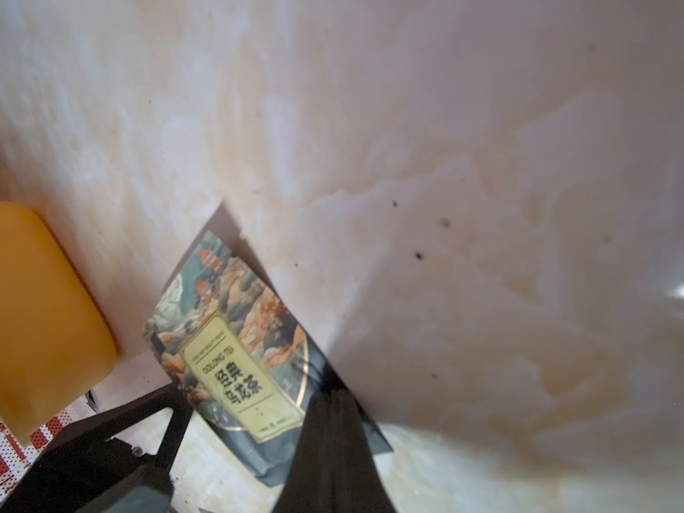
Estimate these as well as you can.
The distance between the lens and the point at 662,355 is 5.1 cm.
The point at 54,152 sits 14.6 cm from the camera.
The point at 585,389 is at a depth of 5.9 cm.
Looking at the point at 107,205 and the point at 287,162, the camera sits closer to the point at 287,162.
The point at 200,37 lies at roughly 7.3 cm from the camera.
The actual distance between the point at 200,37 and the point at 585,389 is close to 11.6 cm.
The camera sees the point at 213,148 at a depth of 8.5 cm.
